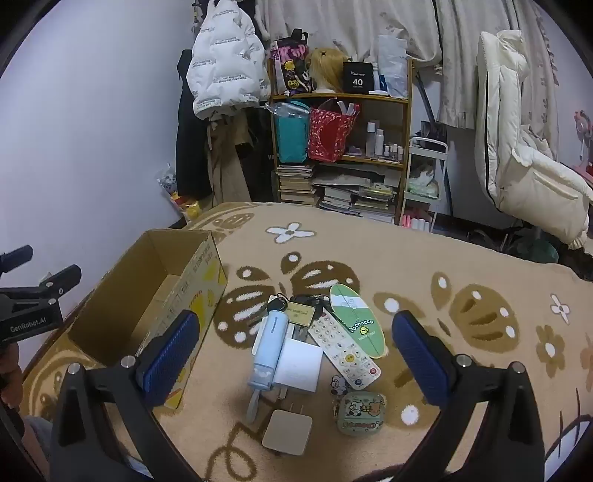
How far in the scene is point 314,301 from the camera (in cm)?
33.4

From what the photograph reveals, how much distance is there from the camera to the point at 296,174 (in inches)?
45.93

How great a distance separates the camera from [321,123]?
925 millimetres

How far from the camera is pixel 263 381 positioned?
0.763 ft

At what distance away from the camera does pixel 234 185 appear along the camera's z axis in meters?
1.203

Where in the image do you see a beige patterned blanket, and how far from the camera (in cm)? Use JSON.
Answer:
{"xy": [445, 260], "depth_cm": 41.6}

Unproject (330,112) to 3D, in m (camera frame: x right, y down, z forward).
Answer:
(0.151, -0.590, 0.879)

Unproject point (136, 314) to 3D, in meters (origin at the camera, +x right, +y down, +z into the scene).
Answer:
(-0.275, 0.118, 0.310)

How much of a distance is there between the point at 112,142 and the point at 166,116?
365 millimetres

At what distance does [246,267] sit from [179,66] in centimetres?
110.5

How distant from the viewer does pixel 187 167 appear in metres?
1.034

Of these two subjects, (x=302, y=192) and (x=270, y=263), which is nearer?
(x=270, y=263)

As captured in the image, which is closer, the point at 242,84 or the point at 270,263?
the point at 270,263

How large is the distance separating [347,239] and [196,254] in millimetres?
318

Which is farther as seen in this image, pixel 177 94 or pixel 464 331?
pixel 177 94

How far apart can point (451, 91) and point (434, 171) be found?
1.547ft

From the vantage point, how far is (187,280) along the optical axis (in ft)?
0.859

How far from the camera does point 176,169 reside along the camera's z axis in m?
1.046
